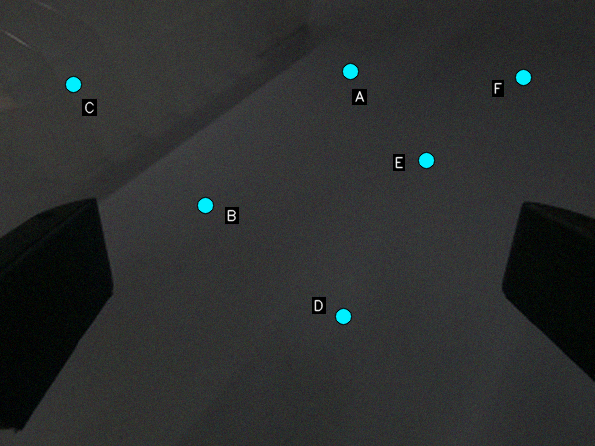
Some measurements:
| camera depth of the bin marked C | 6.8 in |
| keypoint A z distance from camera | 10.1 in |
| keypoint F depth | 9.7 in |
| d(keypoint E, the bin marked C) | 6.7 in |
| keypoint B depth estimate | 7.6 in |
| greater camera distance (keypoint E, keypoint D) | keypoint E |
